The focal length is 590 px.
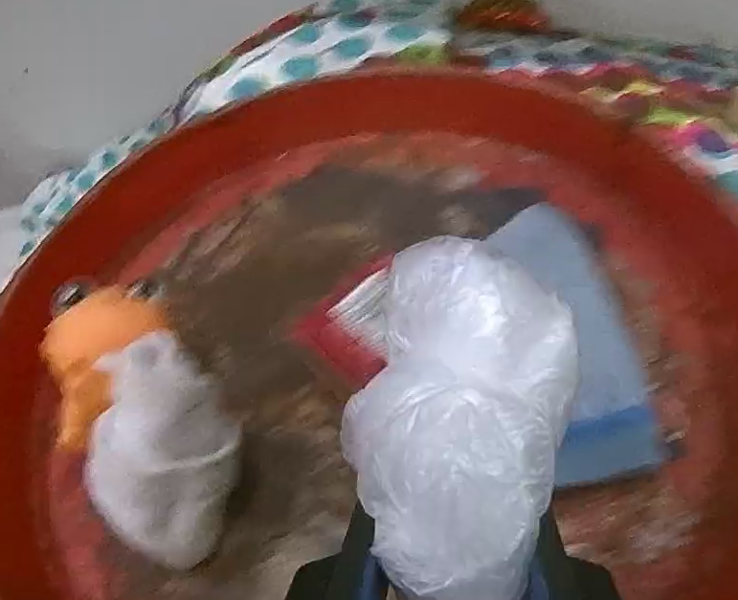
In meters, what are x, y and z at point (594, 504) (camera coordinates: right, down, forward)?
(0.074, 0.068, 0.177)

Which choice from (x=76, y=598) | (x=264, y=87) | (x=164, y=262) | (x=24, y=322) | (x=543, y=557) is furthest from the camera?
(x=264, y=87)

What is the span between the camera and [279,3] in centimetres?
45.7

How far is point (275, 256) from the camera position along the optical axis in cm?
27.5

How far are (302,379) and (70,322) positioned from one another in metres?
0.095

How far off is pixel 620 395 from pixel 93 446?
0.166 m

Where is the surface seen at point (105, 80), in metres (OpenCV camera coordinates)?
(-0.286, -0.237, 0.559)

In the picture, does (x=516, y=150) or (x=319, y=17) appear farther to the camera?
(x=319, y=17)

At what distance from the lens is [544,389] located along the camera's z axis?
4.09 inches

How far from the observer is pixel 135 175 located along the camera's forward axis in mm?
289

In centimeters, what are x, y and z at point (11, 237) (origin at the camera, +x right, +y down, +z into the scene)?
(-41.7, -8.2, 59.2)

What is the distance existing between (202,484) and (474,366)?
10.6 cm

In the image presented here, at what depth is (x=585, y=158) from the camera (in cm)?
27.6

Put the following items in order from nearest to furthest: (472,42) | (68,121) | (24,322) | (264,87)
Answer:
(24,322)
(264,87)
(472,42)
(68,121)

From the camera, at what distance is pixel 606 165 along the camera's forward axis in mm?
267

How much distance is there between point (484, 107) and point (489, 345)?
0.224 m

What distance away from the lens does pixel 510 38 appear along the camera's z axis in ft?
1.285

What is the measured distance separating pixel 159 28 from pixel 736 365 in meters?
0.541

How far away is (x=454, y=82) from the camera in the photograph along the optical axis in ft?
0.975

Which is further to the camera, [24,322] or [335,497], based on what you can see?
[24,322]

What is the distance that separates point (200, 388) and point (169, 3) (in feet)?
1.470

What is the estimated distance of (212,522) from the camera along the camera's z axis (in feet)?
0.585

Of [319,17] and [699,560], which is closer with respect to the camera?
[699,560]
